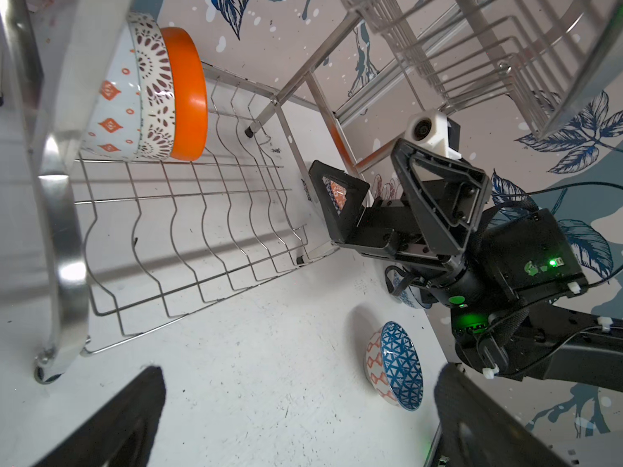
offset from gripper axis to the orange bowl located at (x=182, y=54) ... left: 8.9 cm, up: 9.7 cm
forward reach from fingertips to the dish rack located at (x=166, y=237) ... 20.6 cm
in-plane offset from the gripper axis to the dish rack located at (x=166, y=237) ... left: 14.3 cm, down: 6.7 cm
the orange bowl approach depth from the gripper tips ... 19.0 cm
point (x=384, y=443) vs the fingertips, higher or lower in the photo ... lower
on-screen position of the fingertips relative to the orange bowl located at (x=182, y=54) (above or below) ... below
